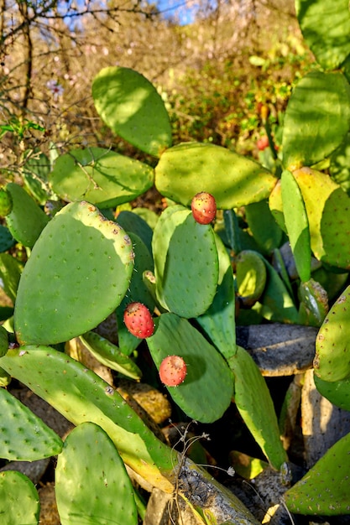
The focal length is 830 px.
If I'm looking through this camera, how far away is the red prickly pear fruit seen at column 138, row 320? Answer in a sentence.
The estimated depth of the red prickly pear fruit seen at column 138, row 320 from the camera is 153.9 centimeters.

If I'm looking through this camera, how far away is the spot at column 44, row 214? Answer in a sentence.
The estimated depth of the spot at column 44, row 214 from the camera is 196.3 centimeters.

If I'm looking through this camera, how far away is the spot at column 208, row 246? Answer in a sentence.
The estimated depth of the spot at column 208, row 246 from the camera is 163.3 centimeters.

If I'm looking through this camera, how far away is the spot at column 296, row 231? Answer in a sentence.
The estimated depth of the spot at column 296, row 231 from the camera is 191.4 centimeters.

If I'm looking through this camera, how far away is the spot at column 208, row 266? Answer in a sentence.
The estimated depth of the spot at column 208, row 266 from the camera is 164.3 centimeters.

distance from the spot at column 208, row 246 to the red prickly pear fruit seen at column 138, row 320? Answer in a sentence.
The distance of the spot at column 208, row 246 from the red prickly pear fruit seen at column 138, row 320 is about 21.5 centimeters.

